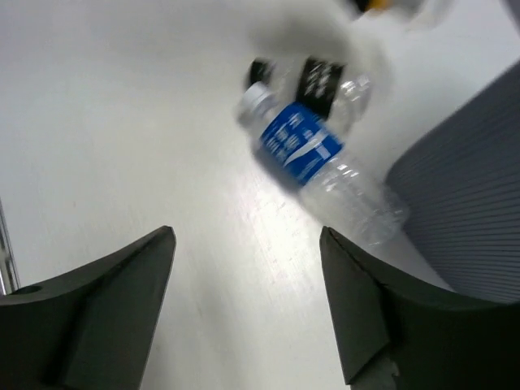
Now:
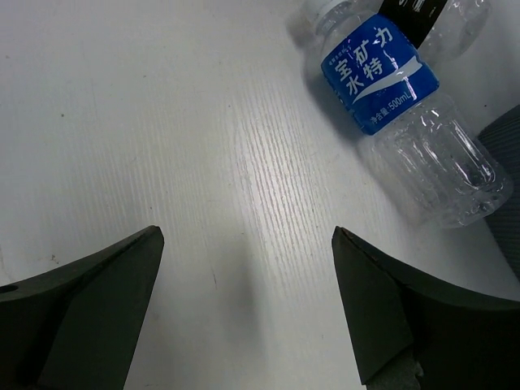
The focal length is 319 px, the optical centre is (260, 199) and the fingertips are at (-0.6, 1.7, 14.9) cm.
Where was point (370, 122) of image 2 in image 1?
[299, 178]
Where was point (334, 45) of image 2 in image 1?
[265, 127]
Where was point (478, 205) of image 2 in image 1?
[386, 227]
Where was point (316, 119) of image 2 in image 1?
[264, 179]
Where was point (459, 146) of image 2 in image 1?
[364, 188]
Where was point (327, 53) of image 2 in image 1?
[261, 133]
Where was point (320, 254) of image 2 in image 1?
[279, 281]
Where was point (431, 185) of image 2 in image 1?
[351, 217]
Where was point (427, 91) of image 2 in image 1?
[334, 152]
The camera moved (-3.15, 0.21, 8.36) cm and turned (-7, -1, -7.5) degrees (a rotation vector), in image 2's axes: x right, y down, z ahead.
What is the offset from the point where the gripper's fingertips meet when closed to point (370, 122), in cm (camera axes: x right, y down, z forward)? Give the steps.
In image 1: (299, 178)
Lens distortion: small
Corrected for the turn = (299, 178) rotated by (7, 1, 7.5) degrees = (310, 144)
Shift in x = 310 - 370 = -60 px
Pixels from centre = 310 - 260 = 50 px
Depth = (focal length * move right - pixels from centre * move ahead) / shift = (319 * (-3.15) - 50 * 8.36) / (-60) = (-1004.85 - 418) / (-60) = -1422.85 / (-60) = 23.7 cm
Right of the camera = (x - centre x) * depth / focal length = (370 - 260) * 23.7 / 319 = 8.2 cm
Down from the camera = (y - centre y) * depth / focal length = (122 - 199) * 23.7 / 319 = -5.7 cm
Offset = (right, down, depth) - fingertips = (8.2, -5.7, 23.7) - (-0.6, 1.7, 14.9) = (8.8, -7.4, 8.8) cm
If I closed now, would that point be between the fingertips? no
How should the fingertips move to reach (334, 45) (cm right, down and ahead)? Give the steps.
In image 1: (265, 127)
Lens distortion: small
Corrected for the turn = (265, 127) rotated by (7, 1, 7.5) degrees = (283, 86)
Shift in x = 283 - 334 = -51 px
Pixels from centre = 283 - 260 = 23 px
Depth = (focal length * move right - pixels from centre * move ahead) / shift = (319 * (-3.15) - 23 * 8.36) / (-51) = (-1004.85 - 192.28) / (-51) = -1197.13 / (-51) = 23.5 cm
Right of the camera ≈ 5.5 cm
Down from the camera ≈ -11.5 cm
Offset = (right, down, depth) - fingertips = (5.5, -11.5, 23.5) - (-0.6, 1.7, 14.9) = (6.1, -13.2, 8.6) cm
If I closed now, would that point be between the fingertips? no
